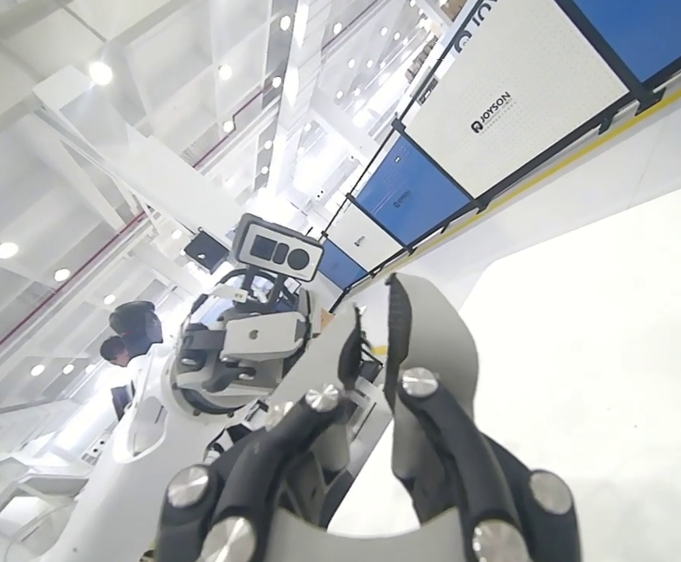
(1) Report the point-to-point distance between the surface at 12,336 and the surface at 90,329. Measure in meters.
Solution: 0.87
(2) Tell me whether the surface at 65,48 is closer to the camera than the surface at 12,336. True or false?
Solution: true
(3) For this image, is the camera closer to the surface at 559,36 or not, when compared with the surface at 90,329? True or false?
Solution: true
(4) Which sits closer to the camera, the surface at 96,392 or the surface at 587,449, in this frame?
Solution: surface at 587,449
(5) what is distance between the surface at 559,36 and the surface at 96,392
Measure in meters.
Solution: 7.02
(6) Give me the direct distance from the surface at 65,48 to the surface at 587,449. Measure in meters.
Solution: 4.66
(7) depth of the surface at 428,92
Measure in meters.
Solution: 2.68
